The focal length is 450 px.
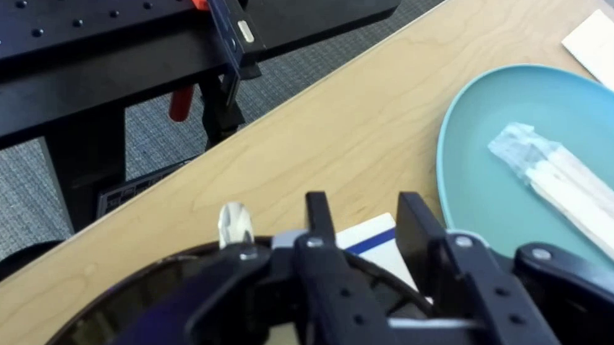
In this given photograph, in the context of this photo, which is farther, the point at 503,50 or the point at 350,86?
the point at 503,50

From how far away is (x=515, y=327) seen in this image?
0.089 metres

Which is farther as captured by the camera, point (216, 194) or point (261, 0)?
point (261, 0)

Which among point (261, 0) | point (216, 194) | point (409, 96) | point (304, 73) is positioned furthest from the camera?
point (304, 73)

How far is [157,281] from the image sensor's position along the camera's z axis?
17.1 cm

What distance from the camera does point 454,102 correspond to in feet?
1.084

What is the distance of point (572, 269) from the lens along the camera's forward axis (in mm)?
116

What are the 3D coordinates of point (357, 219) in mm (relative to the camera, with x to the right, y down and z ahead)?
(31, 29, 281)

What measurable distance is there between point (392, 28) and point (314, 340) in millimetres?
1798

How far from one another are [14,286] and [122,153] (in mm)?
351

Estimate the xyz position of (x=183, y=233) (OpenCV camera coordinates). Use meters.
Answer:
(-0.067, 0.033, 0.242)

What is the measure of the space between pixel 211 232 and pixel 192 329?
0.522 feet

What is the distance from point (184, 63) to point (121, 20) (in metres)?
0.052

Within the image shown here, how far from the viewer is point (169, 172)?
26.08 inches

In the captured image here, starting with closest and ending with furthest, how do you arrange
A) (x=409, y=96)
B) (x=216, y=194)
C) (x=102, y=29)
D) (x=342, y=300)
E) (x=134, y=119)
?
1. (x=342, y=300)
2. (x=216, y=194)
3. (x=102, y=29)
4. (x=409, y=96)
5. (x=134, y=119)

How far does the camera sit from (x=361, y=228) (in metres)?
0.277

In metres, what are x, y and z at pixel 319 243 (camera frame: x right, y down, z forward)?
(0.003, 0.020, 0.125)

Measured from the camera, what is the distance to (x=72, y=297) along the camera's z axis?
0.210 m

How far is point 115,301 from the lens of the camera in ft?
0.531

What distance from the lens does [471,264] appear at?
0.114m

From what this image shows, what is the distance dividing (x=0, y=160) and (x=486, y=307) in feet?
4.310

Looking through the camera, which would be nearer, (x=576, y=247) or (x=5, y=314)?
(x=5, y=314)

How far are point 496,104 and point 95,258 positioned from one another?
12.04 inches
